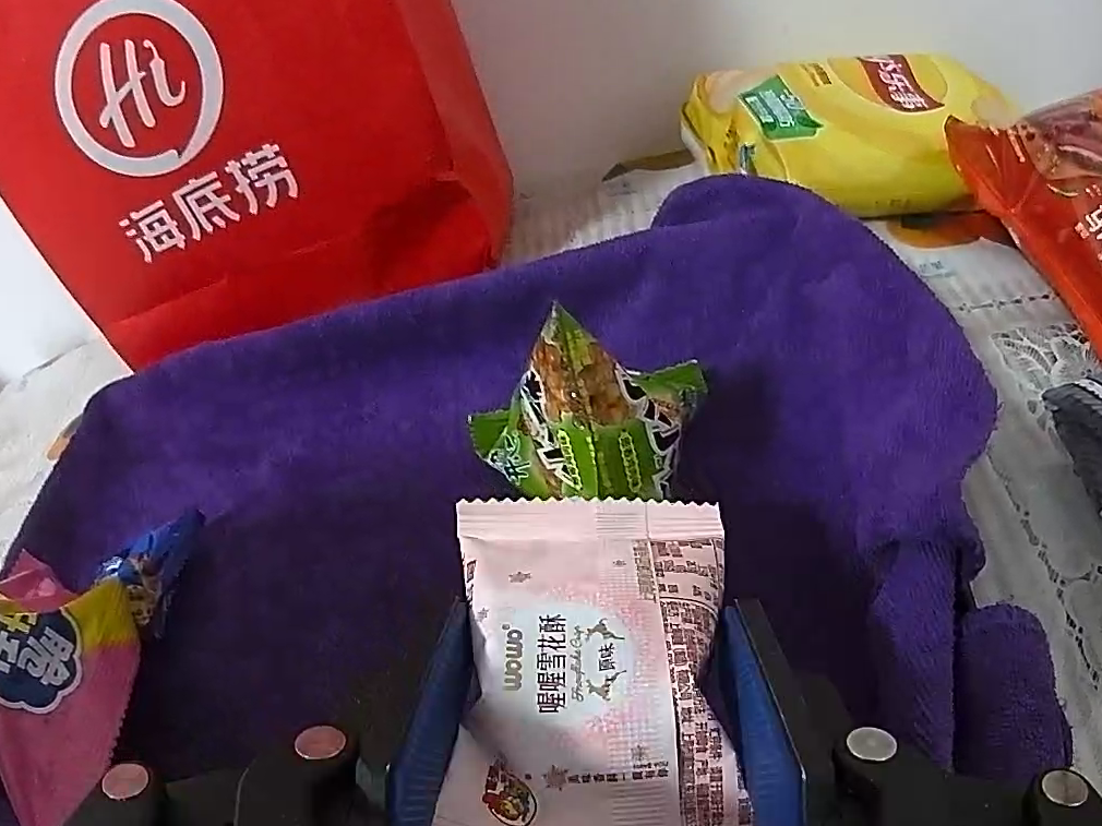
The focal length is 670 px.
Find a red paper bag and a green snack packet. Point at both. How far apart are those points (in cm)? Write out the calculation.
Red paper bag: pixel (198, 52), depth ≈ 19.0 cm
Green snack packet: pixel (585, 427), depth ≈ 14.7 cm
Gap across the image ≈ 20.8 cm
Depth gap = 19.0 - 14.7 = 4.3 cm
Total distance = sqrt(gap across the image^2 + depth gap^2) = sqrt(20.8^2 + 4.3^2) = 21.2 cm
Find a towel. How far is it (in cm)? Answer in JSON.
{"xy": [324, 456], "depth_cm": 23.5}
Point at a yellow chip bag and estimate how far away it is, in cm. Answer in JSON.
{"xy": [846, 127], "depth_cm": 24.9}
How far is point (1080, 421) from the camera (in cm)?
15.3
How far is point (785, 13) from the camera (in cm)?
30.5
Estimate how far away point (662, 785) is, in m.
0.104
